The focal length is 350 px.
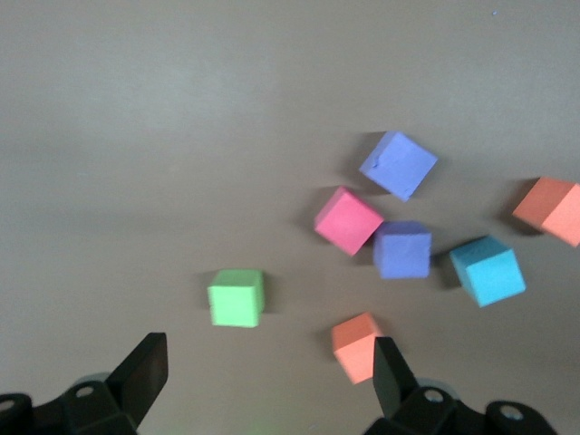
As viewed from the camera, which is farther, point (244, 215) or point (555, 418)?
point (555, 418)

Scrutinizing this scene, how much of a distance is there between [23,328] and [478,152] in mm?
751

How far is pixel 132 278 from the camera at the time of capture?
21.26 inches

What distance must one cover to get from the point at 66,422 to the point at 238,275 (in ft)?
1.36

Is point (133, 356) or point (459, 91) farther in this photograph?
point (459, 91)

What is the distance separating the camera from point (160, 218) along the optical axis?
1.678 ft

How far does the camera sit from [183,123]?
47.3 centimetres

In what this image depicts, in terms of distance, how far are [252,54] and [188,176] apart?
18.3 cm

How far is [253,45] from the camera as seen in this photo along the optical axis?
1.453 ft

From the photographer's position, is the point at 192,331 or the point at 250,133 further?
the point at 192,331

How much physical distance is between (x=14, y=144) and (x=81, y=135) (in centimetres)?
10.0

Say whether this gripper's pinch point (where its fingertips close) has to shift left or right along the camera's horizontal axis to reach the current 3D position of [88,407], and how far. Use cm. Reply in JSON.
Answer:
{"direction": "left", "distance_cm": 4.7}

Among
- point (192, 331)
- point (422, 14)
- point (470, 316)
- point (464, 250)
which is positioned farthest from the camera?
point (192, 331)

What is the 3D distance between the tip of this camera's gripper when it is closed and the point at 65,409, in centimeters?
8.6

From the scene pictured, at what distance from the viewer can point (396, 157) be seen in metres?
0.41

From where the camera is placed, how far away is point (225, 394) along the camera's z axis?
588 millimetres

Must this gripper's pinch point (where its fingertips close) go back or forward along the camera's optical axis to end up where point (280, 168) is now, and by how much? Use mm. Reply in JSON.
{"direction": "forward", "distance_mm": 318}

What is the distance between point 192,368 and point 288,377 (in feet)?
0.52

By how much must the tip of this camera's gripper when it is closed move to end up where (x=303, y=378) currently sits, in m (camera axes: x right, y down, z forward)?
(0.027, 0.193, 0.406)

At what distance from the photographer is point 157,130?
0.48 meters

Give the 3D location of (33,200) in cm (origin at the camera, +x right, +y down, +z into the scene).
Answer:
(-38.3, -3.1, 51.5)

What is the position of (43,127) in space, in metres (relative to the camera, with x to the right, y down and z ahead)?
(-0.346, -0.131, 0.484)

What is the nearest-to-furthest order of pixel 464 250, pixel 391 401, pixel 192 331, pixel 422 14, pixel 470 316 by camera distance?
1. pixel 391 401
2. pixel 422 14
3. pixel 464 250
4. pixel 470 316
5. pixel 192 331

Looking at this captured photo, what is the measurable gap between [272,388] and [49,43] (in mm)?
596

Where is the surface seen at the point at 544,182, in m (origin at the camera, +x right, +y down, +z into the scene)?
(0.329, -0.051, 0.456)

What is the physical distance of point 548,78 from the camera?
43.4 centimetres

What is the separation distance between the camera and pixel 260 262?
521 mm
